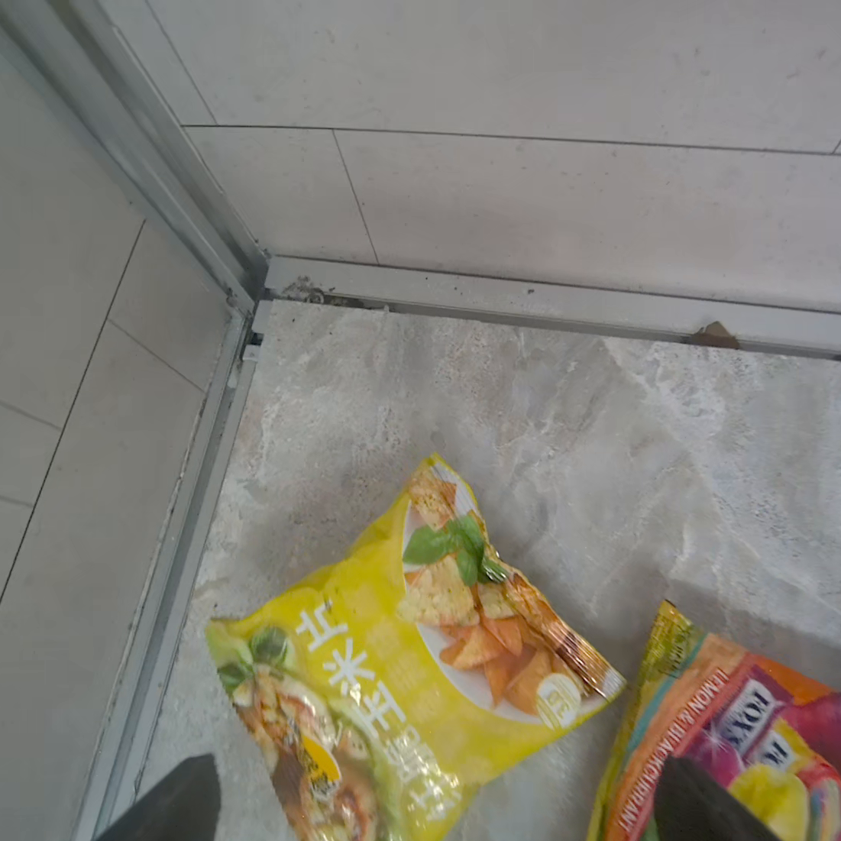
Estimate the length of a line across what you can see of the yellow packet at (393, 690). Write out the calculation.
Real size ~ 12.6 cm
Edges: (274, 787), (529, 582)
Size in the image = sqrt((529 - 274)**2 + (787 - 582)**2) = 327 px
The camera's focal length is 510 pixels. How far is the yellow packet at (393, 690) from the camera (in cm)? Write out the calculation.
Distance = focal length * real size / size in the image = 510 * 12.6 / 327 = 19.7 cm
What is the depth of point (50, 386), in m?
0.226
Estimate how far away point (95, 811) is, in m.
0.271
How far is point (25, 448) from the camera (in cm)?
22.3
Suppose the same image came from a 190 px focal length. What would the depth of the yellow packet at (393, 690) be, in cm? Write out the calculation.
Distance = focal length * real size / size in the image = 190 * 12.6 / 327 = 7.3 cm
